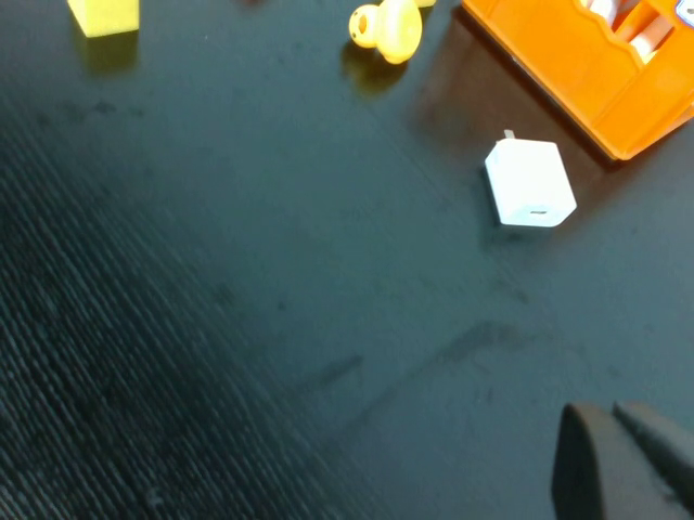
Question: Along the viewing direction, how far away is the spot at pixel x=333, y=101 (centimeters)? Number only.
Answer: 45.6

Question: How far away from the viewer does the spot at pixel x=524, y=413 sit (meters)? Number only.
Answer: 0.380

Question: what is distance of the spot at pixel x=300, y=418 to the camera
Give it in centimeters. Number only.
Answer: 34.1

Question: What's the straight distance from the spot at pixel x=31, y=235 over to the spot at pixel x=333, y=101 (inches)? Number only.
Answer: 8.4

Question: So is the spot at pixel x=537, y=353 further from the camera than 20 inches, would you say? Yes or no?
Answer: No.

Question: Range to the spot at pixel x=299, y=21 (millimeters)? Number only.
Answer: 485

